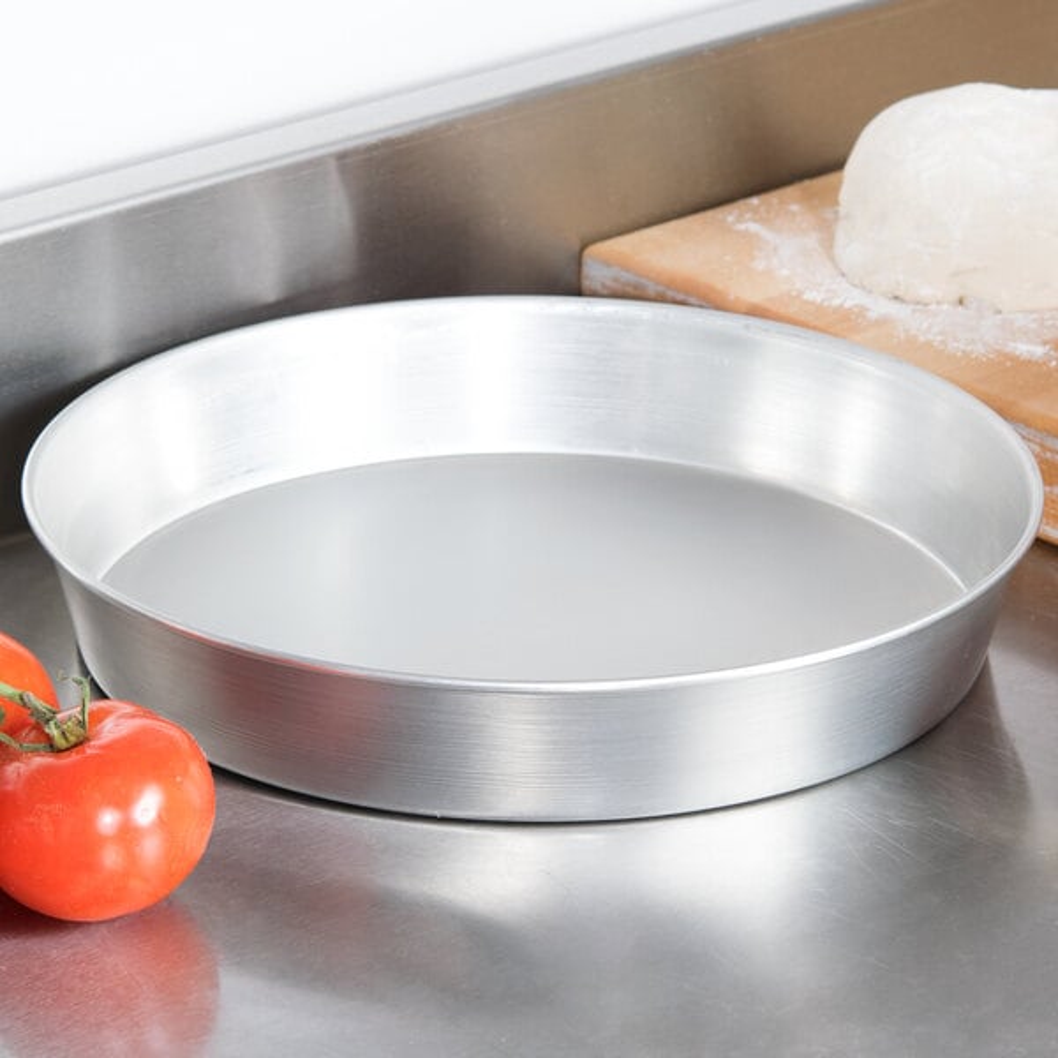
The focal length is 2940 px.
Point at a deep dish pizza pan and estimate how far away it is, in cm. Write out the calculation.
Location: (531, 552)
Endpoints: (30, 524), (1018, 559)
Apparent span = √((1018 - 30)² + (559 - 524)²) = 989 px
Physical span ≈ 31.6 cm
Distance from the camera = focal length · physical span / apparent span = 2940 · 31.6 / 989 = 93.9 cm
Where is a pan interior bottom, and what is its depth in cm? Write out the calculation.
Location: (535, 568)
Endpoints: (111, 568), (958, 582)
Apparent span = √((958 - 111)² + (582 - 568)²) = 847 px
Physical span ≈ 26.9 cm
Distance from the camera = focal length · physical span / apparent span = 2940 · 26.9 / 847 = 93.4 cm
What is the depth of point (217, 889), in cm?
79.5
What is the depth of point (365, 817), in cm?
81.7
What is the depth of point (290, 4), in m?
1.024
